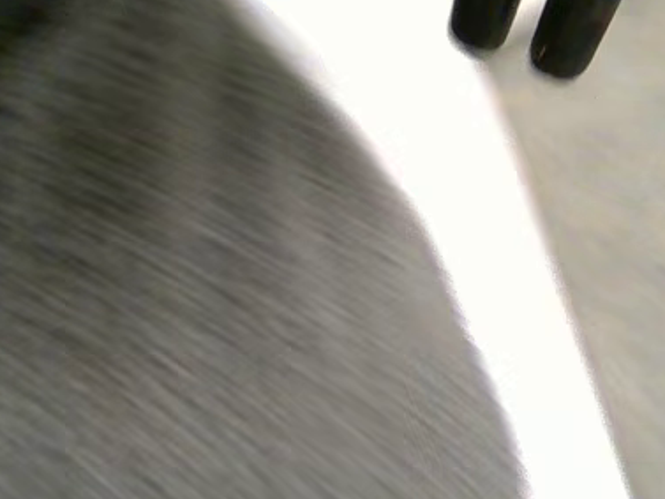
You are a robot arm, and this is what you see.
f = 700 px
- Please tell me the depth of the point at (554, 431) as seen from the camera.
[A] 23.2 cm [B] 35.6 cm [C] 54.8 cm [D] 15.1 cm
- [C]
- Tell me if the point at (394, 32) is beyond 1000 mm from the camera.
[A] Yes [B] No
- [B]
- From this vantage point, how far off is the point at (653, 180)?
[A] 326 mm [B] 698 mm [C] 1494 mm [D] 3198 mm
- [B]
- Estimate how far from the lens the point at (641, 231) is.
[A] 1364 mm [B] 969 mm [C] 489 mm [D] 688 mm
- [D]
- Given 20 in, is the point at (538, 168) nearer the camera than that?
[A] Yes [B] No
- [B]
